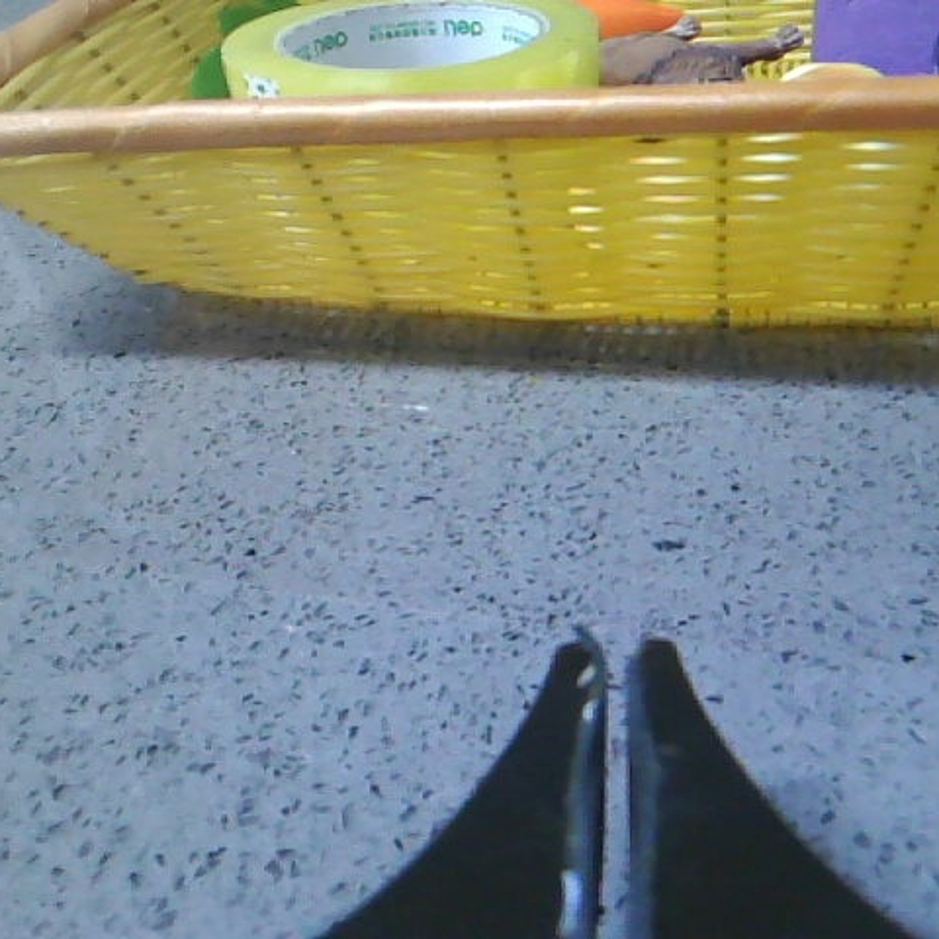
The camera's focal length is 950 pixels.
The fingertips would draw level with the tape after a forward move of 0.26 m.
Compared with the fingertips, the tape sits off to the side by 0.06 m left.
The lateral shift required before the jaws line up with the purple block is 0.10 m right.
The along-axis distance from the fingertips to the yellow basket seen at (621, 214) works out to 0.12 m.
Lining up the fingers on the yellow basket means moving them 0.00 m right and 0.05 m up.
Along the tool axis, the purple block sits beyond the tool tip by 0.23 m.
